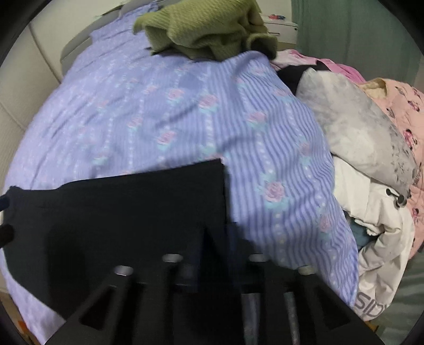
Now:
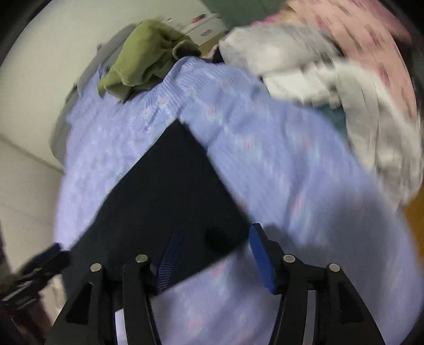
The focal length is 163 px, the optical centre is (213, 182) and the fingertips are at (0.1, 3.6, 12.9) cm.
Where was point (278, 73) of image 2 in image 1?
[351, 164]
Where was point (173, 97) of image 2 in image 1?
[227, 107]
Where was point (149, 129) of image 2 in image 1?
[166, 128]
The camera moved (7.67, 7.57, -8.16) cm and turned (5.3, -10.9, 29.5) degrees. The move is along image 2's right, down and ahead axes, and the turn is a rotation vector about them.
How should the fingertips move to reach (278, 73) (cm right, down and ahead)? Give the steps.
Match in image 1: (351, 164)
Lens distortion: too large to triangulate
Depth by eye ≈ 21.4 cm
Right of the camera ≈ 10.9 cm
Down from the camera ≈ -18.5 cm
From the fingertips = (right, down, depth) − fingertips = (10.9, -18.5, 21.4) − (0.1, 3.6, 12.9) = (10.8, -22.1, 8.5) cm
Between the fingers? no
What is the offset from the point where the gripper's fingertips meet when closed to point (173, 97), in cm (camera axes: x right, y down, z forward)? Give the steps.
Match in image 1: (227, 107)
Lens distortion: too large to triangulate
Depth by eye ≈ 24.5 cm
Right of the camera ≈ -6.8 cm
Down from the camera ≈ -14.5 cm
From the fingertips = (right, down, depth) − fingertips = (-6.8, -14.5, 24.5) − (0.1, 3.6, 12.9) = (-6.9, -18.1, 11.6) cm
Between the fingers? no
